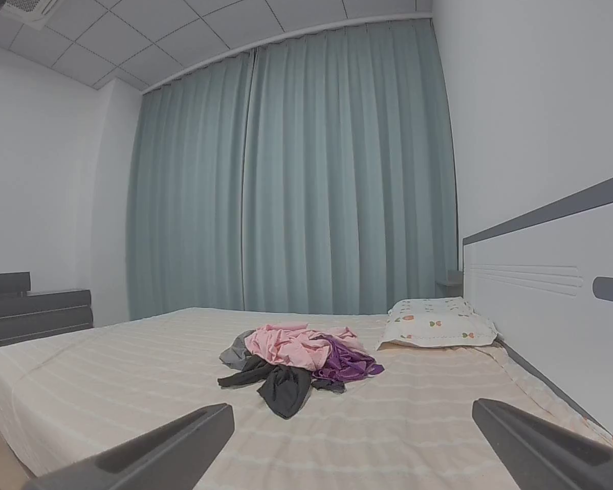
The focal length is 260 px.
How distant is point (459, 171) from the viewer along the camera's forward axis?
1549 mm

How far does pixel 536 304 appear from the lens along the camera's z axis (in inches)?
20.76

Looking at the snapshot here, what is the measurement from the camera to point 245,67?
94.94 inches

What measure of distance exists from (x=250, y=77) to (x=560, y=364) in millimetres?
2952

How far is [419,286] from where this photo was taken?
1773 mm

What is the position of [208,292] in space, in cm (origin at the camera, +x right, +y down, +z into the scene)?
(-90.1, 41.3, 234.6)

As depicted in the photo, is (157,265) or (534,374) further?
(157,265)

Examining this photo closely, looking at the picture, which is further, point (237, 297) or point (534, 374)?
point (237, 297)

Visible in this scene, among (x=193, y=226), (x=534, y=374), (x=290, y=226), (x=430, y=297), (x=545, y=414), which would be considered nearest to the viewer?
(x=545, y=414)

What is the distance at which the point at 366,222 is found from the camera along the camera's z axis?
1.906 m

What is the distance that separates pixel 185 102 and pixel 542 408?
3.481 m

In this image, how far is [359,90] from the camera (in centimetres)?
199.2

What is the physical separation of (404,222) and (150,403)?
1.775 m

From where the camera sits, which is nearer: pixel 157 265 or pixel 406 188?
pixel 406 188

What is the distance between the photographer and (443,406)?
18.03 inches

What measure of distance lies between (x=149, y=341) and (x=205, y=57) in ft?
9.369

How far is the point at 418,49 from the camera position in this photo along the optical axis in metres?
1.841

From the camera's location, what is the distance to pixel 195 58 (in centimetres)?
251.5

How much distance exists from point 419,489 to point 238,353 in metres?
0.668

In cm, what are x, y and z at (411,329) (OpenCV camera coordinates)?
(38.3, 30.8, 88.8)

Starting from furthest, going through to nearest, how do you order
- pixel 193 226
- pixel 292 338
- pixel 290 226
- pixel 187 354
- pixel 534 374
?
pixel 193 226, pixel 290 226, pixel 187 354, pixel 292 338, pixel 534 374

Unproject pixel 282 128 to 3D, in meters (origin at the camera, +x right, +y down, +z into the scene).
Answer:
(-0.216, -0.983, 2.191)

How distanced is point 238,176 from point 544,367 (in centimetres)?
237.2
